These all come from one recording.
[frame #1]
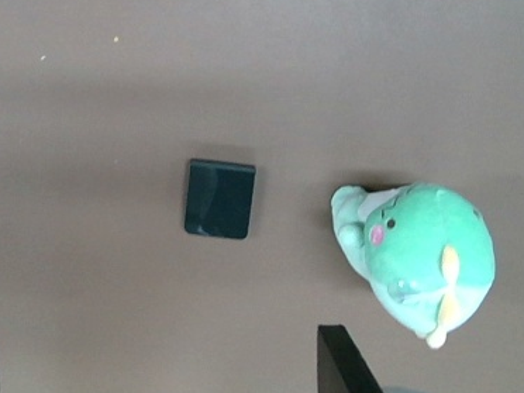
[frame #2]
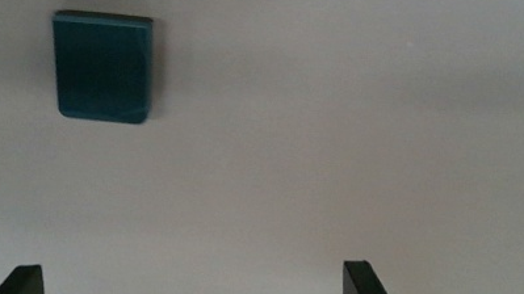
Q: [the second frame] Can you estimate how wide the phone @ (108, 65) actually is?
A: roughly 7 cm
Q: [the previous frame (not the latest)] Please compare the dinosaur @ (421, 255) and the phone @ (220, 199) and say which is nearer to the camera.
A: the dinosaur
